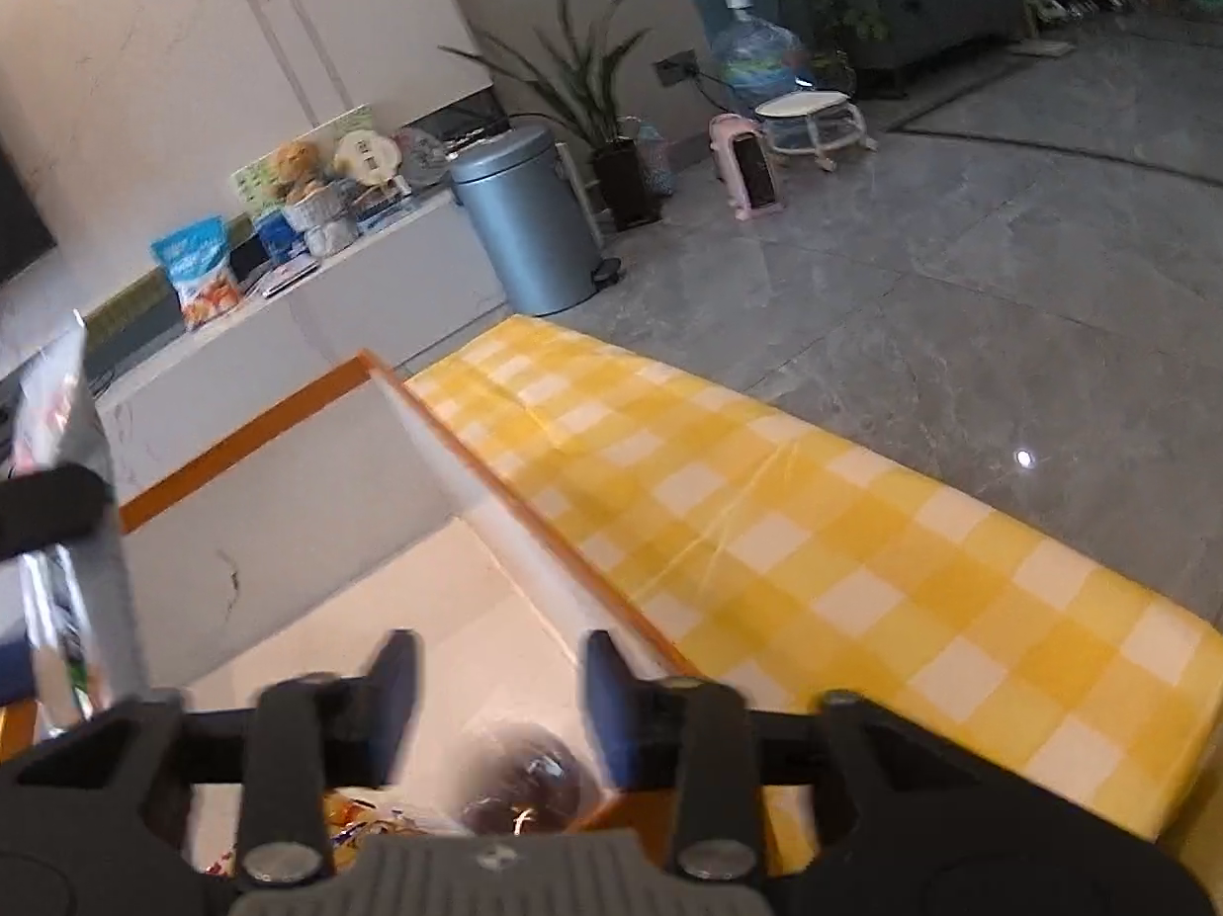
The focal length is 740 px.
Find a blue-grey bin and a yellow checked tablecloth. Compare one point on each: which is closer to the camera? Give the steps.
Blue-grey bin: at (530, 222), depth ≈ 148.0 cm
Yellow checked tablecloth: at (861, 548), depth ≈ 27.8 cm
Comparison: 27.8 < 148.0
Closer: yellow checked tablecloth
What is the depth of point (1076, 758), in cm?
16.8
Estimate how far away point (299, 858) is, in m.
0.056
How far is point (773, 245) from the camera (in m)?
1.427
